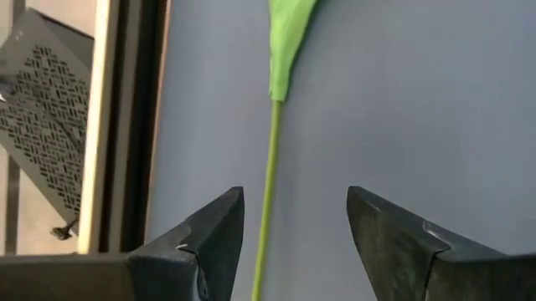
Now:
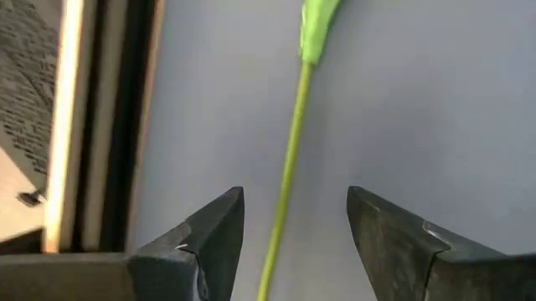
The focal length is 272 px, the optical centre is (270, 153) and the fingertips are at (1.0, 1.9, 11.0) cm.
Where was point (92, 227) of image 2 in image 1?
[114, 239]
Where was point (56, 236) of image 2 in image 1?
[86, 244]
